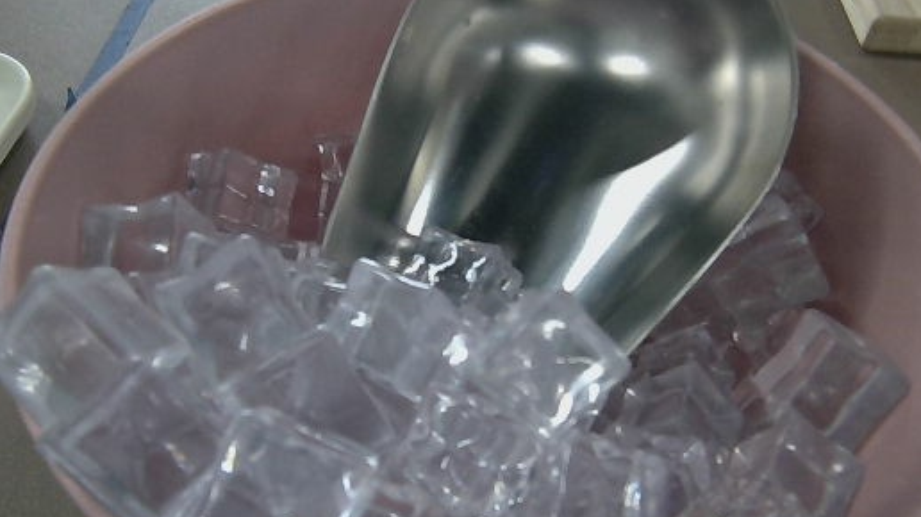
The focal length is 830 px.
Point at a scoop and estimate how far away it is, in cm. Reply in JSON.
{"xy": [584, 104], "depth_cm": 20.4}
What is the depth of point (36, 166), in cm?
17.4
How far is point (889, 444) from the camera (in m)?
0.174
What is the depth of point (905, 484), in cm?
16.1
